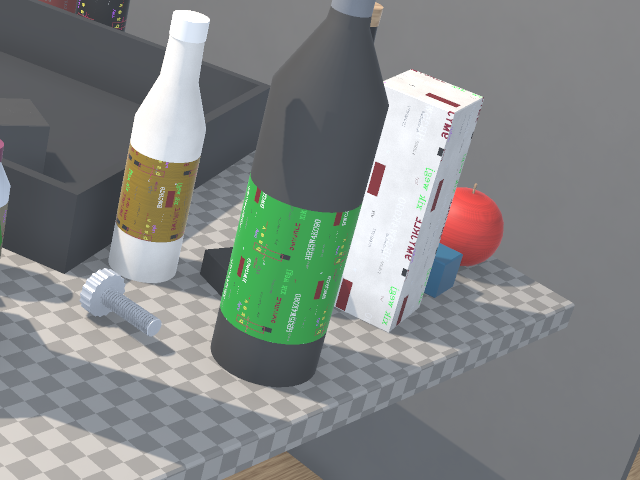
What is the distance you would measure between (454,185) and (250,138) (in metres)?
0.34

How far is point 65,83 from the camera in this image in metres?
1.45

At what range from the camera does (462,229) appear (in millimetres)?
1220

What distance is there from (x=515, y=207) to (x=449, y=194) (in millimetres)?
555

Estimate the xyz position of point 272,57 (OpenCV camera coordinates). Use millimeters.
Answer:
(-71, -271, 1877)

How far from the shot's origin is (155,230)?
1.07 metres

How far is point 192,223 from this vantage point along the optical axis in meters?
1.21

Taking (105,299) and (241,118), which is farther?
(241,118)

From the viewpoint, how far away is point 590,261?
1579 millimetres

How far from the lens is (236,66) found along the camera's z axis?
193.1 cm

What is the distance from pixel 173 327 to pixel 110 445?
6.90 inches

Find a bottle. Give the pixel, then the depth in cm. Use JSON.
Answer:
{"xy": [302, 202], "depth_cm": 91.9}

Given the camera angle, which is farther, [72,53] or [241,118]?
[72,53]

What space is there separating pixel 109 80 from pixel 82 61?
0.04 m

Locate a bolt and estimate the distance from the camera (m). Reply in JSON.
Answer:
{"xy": [111, 299], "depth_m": 1.005}

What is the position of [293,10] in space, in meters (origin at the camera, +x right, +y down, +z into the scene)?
(-0.038, -0.333, 1.833)

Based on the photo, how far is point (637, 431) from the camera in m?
1.58

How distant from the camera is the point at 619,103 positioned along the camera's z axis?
151.3 centimetres

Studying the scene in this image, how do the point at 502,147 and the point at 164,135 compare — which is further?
the point at 502,147
